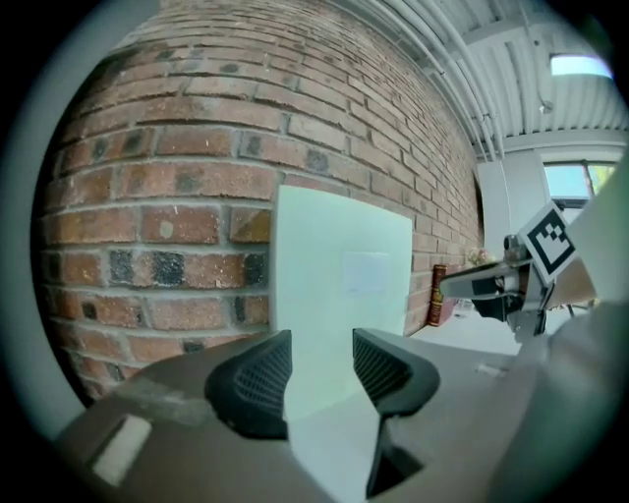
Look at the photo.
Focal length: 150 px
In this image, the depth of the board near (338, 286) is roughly 170 mm.
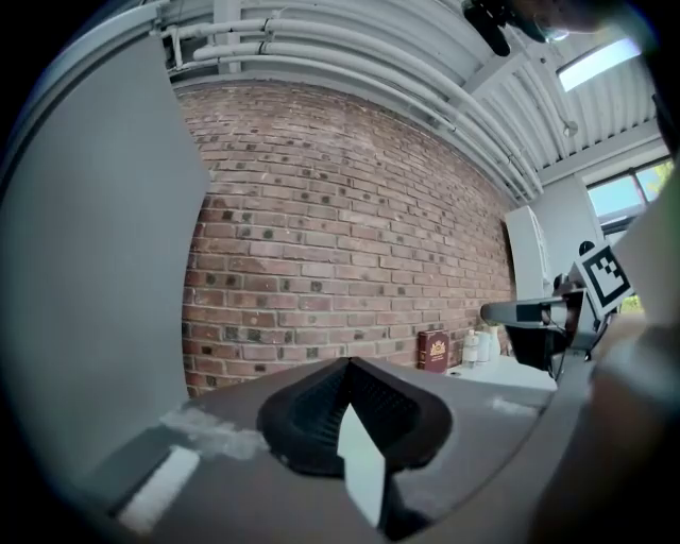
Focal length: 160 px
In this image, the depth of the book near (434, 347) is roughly 618 mm.
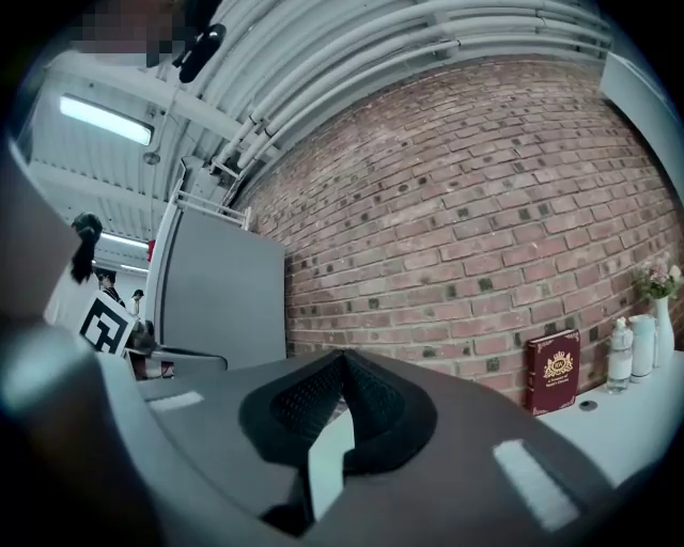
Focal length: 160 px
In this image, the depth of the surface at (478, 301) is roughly 379 mm.
